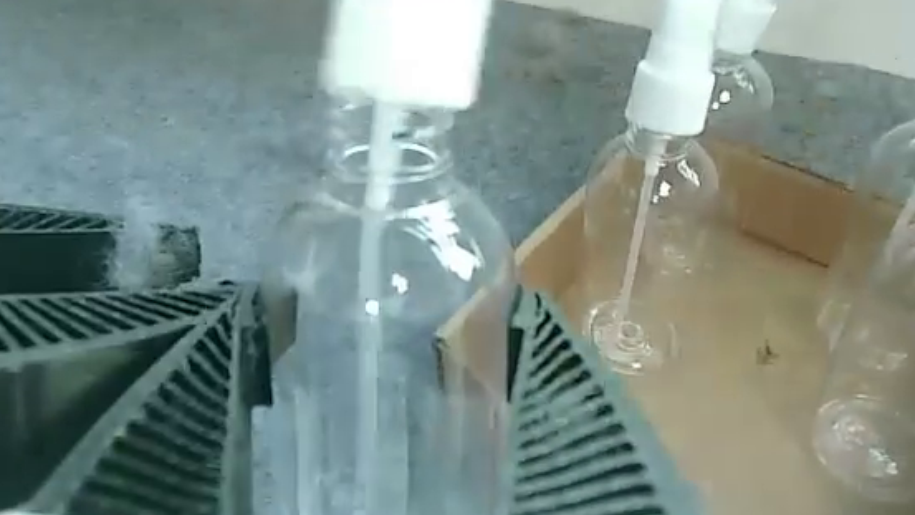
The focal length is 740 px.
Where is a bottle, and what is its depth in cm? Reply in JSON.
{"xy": [651, 191], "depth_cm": 23.0}
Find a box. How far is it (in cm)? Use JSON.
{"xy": [732, 409], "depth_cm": 26.6}
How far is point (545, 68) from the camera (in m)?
0.446
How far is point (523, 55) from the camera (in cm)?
46.0
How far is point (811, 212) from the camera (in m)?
0.300
